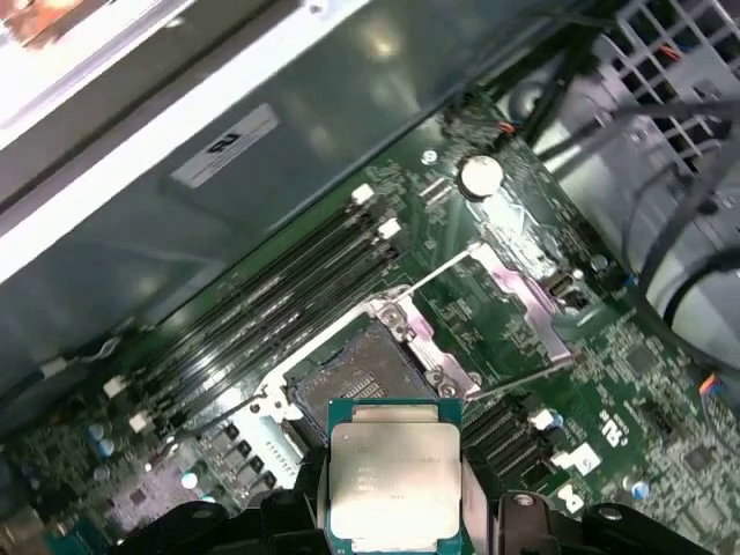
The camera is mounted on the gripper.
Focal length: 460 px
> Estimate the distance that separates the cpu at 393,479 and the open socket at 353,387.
Roughly 81 millimetres.
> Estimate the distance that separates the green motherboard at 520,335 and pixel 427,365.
Roughly 51 millimetres.
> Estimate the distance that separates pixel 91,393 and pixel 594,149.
Roughly 292 millimetres.
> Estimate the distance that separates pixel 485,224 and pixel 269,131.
Roughly 134 millimetres.
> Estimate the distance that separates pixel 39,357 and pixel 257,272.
Roughly 95 millimetres.
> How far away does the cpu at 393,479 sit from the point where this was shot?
148 millimetres from the camera.
